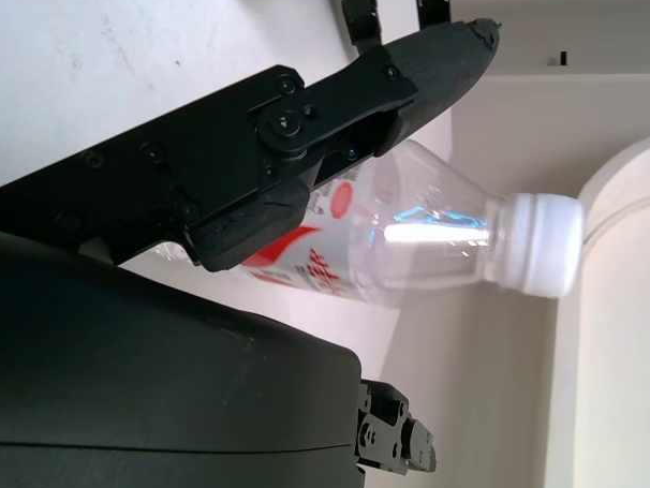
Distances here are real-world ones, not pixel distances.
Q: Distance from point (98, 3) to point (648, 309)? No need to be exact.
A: 35in
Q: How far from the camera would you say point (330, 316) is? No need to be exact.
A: 17in
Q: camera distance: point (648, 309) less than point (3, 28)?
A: no
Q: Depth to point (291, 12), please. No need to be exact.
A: 10in
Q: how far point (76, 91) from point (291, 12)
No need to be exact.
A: 6in
